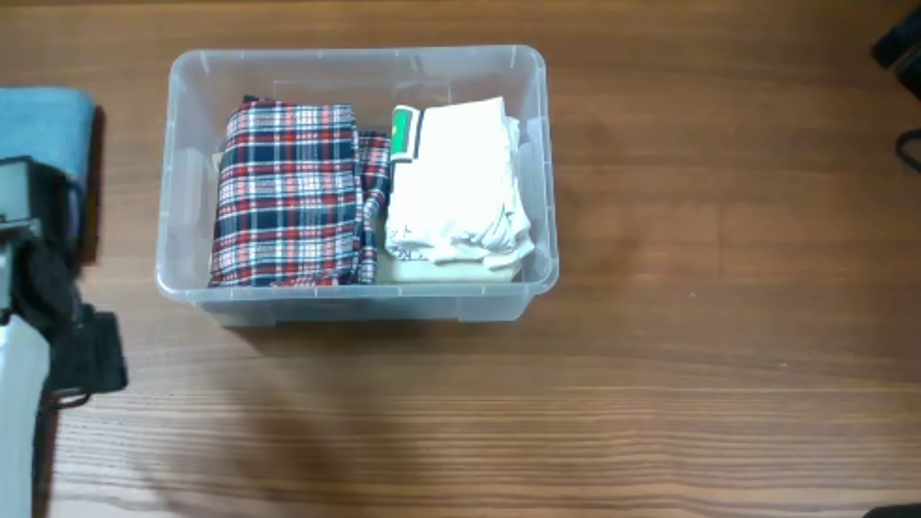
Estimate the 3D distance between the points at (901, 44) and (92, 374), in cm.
65.1
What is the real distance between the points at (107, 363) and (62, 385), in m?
0.05
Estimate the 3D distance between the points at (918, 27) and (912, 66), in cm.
3.2
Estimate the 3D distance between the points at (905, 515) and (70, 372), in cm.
55.8
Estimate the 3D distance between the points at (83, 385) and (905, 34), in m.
0.66
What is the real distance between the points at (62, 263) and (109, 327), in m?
0.18
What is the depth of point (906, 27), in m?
0.62
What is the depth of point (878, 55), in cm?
63.8
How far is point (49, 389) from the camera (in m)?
0.63
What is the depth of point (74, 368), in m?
0.65
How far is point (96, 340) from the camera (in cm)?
65.8
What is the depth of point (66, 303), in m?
0.52
